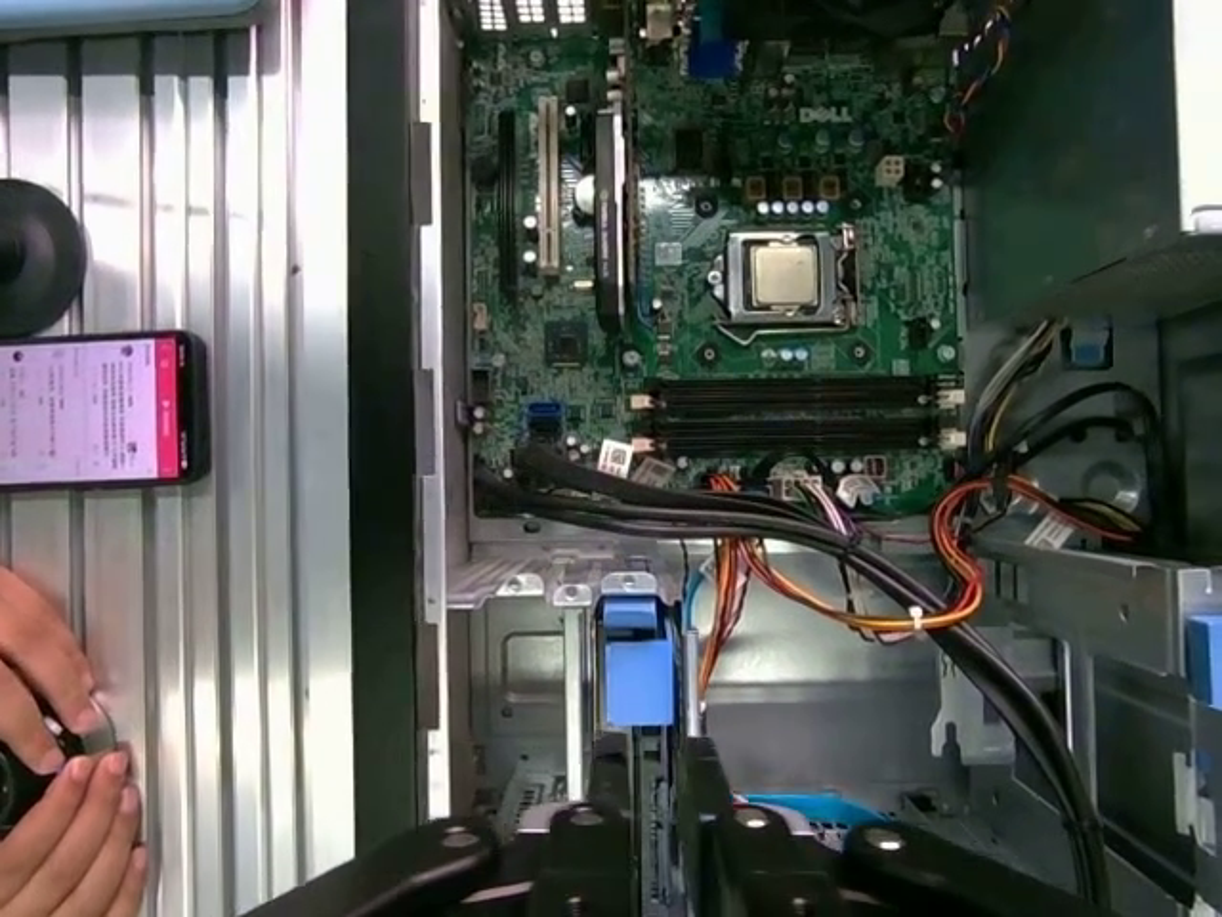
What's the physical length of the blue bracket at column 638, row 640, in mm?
40 millimetres
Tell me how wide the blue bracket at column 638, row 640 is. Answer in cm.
2.2 centimetres
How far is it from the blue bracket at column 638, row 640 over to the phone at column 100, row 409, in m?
0.320 metres
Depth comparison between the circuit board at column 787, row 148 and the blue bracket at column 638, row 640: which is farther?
The circuit board
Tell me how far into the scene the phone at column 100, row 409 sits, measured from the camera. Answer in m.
0.384 metres
